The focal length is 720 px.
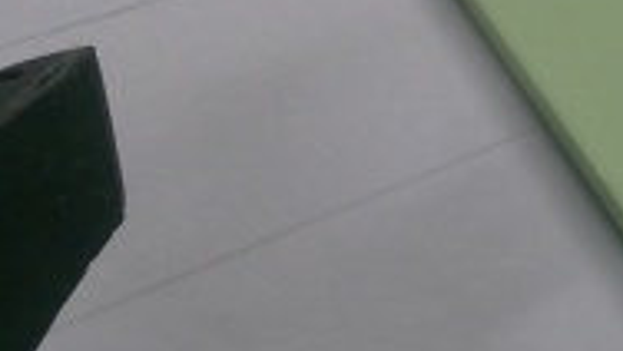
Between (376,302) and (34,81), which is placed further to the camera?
(376,302)

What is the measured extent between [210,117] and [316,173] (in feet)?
0.120

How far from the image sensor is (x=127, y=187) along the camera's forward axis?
0.687 ft

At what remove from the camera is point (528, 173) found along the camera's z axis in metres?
0.207

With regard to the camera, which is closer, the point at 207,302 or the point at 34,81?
the point at 34,81

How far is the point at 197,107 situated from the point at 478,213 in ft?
0.292

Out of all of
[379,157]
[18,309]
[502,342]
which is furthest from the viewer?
[379,157]

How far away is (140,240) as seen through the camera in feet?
0.661

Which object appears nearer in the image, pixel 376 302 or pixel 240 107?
pixel 376 302

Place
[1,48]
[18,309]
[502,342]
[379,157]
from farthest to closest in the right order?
[1,48], [379,157], [502,342], [18,309]

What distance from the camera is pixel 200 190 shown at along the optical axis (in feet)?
0.682

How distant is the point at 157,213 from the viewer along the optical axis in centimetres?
20.5

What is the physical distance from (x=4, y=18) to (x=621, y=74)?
195 mm

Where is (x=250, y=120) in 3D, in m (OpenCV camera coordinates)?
(-0.017, -0.016, 0.217)

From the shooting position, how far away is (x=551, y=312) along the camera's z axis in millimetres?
188

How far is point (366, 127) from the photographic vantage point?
21.6 centimetres

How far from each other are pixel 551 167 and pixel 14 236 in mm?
166

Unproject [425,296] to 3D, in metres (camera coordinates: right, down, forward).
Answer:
(0.031, 0.032, 0.192)

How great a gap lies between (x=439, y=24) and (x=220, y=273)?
4.17 inches

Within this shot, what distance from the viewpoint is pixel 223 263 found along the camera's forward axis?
7.79 inches

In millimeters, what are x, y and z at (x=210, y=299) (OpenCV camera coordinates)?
(-25, 32, 193)

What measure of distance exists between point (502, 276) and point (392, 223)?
33 millimetres

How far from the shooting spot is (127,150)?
0.215 meters
